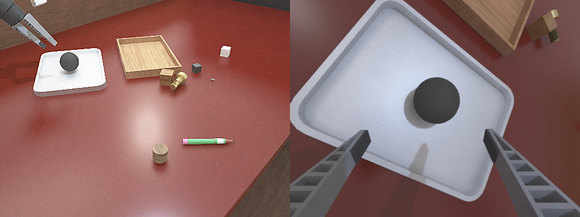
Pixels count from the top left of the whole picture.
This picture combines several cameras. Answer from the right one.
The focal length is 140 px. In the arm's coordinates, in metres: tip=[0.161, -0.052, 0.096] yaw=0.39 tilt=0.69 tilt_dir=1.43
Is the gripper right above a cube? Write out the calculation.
Cube: pixel (541, 26)
Going straight down, the gripper lands at: (407, 129)
Gap right in the image ~ 0.304 m
Gap up in the image ~ 0.232 m
Image right, in the arm's axes = (cos(yaw), sin(yaw)) = (cos(0.39), sin(0.39)) = (0.925, 0.380)
Image up, in the arm's axes = (-sin(yaw), cos(yaw)) = (-0.380, 0.925)
Move = gap right * image right + gap up * image up = 0.304 * (0.925, 0.380) + 0.232 * (-0.380, 0.925) = (0.193, 0.330) m
Target = tip + move = (0.161, -0.052) + (0.193, 0.330) = (0.354, 0.278) m
Distance to move = sqrt(0.193**2 + 0.330**2) = 0.382 m
Lined up (within 0.02 m)? 0.382 >= 0.02, so no
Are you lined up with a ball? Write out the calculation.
Ball: pixel (436, 100)
Going straight down, the gripper lands at: (407, 129)
Gap right in the image ~ 0.022 m
Gap up in the image ~ 0.037 m
Image right, in the arm's axes = (cos(yaw), sin(yaw)) = (cos(0.39), sin(0.39)) = (0.925, 0.380)
Image up, in the arm's axes = (-sin(yaw), cos(yaw)) = (-0.380, 0.925)
Move = gap right * image right + gap up * image up = 0.022 * (0.925, 0.380) + 0.037 * (-0.380, 0.925) = (0.006, 0.043) m
Target = tip + move = (0.161, -0.052) + (0.006, 0.043) = (0.167, -0.009) m
Distance to move = sqrt(0.006**2 + 0.043**2) = 0.043 m
Lined up (within 0.02 m)? 0.043 >= 0.02, so no
